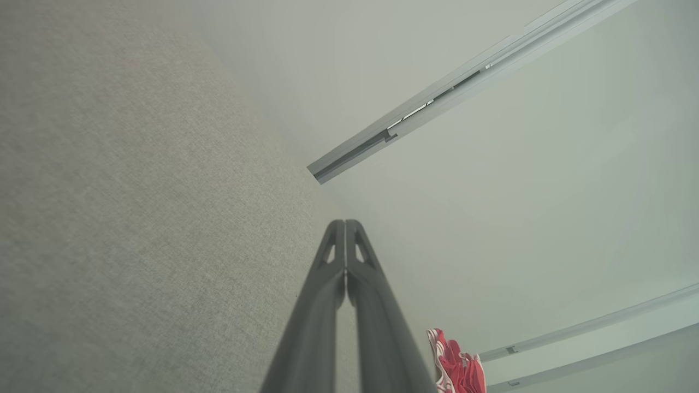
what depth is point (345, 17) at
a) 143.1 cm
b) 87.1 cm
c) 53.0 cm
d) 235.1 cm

c) 53.0 cm

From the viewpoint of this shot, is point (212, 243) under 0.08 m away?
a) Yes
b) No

b) No

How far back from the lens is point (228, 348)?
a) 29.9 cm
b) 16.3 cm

b) 16.3 cm

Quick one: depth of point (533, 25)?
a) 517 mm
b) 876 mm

a) 517 mm

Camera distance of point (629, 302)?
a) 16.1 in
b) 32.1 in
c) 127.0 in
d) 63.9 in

b) 32.1 in

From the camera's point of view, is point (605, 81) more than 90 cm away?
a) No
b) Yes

a) No

